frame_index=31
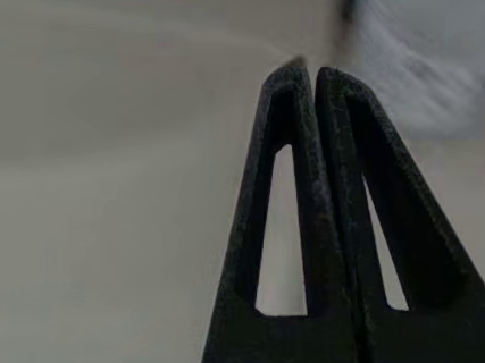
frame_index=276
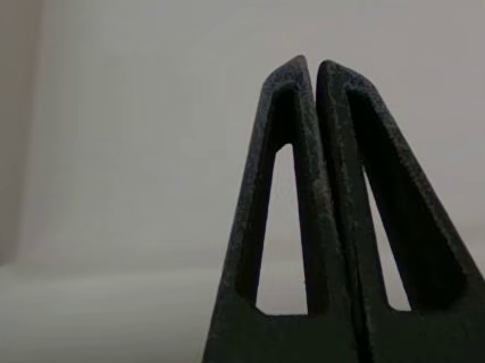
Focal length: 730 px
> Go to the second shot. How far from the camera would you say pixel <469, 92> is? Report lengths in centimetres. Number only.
27.9
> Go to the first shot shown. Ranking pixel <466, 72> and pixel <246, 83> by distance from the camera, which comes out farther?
pixel <246, 83>
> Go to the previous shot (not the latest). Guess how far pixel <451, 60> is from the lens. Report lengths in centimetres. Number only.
27.5
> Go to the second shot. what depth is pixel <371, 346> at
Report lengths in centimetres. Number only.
7.7
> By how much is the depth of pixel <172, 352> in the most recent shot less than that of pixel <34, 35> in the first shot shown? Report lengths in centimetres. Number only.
10.6
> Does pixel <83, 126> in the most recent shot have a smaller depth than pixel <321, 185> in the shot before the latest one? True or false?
false
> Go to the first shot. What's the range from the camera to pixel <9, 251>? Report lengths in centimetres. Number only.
37.4
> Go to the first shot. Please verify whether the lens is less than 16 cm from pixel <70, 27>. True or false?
false
